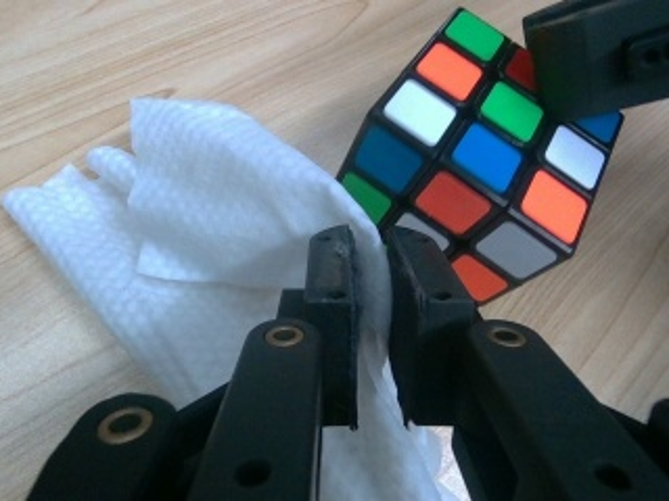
**Question:** Identify whichever of point (647, 193) and point (141, 366) lies farther from the camera.
**Answer:** point (647, 193)

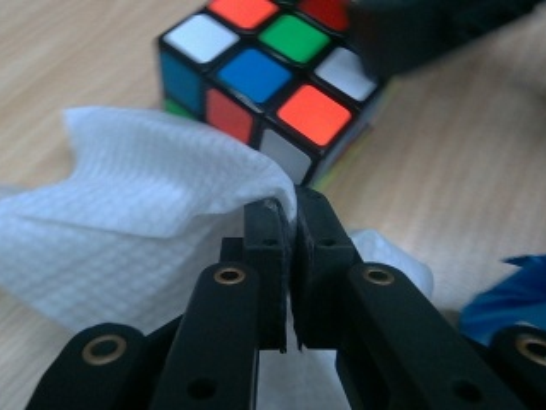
**Question:** Identify whichever of the cube near (270, 77) and the white wipe near (116, 212) lies farther from the camera.
**Answer:** the white wipe

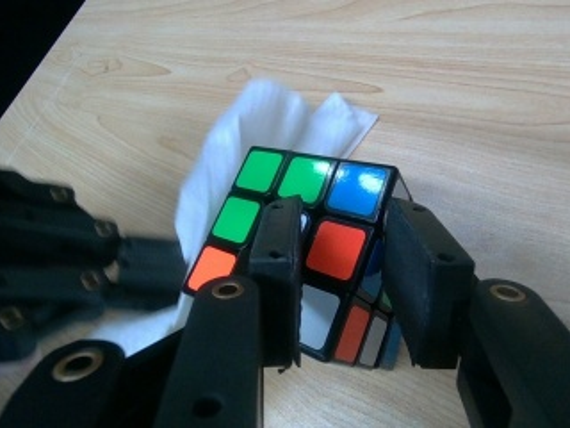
**Question:** Identify whichever of the cube near (321, 188) and the wipe near (269, 120) lies farther from the camera.
**Answer:** the wipe

